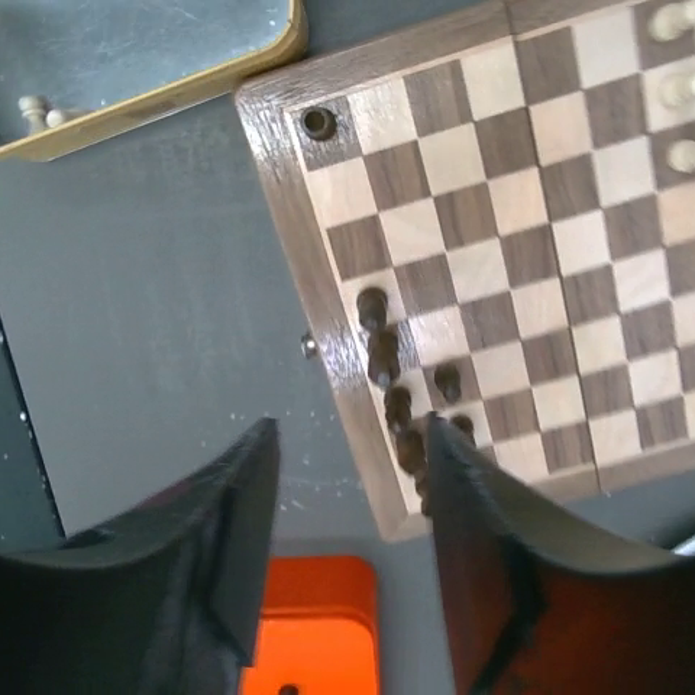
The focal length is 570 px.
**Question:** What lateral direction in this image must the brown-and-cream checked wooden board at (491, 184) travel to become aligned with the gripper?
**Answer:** left

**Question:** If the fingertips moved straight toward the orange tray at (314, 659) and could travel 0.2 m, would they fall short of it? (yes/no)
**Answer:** yes

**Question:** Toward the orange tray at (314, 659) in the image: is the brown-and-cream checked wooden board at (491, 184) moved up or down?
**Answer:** down

